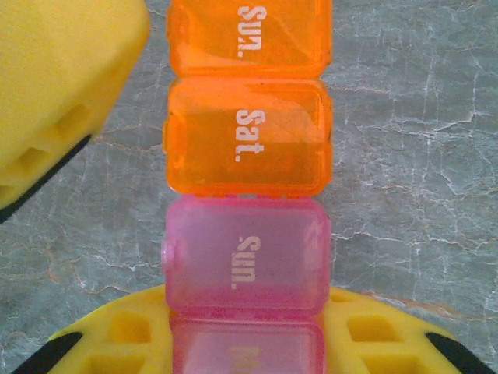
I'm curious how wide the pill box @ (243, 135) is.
around 2.7 centimetres
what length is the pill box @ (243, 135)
around 4.0 centimetres
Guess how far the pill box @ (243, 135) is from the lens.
around 7.2 centimetres
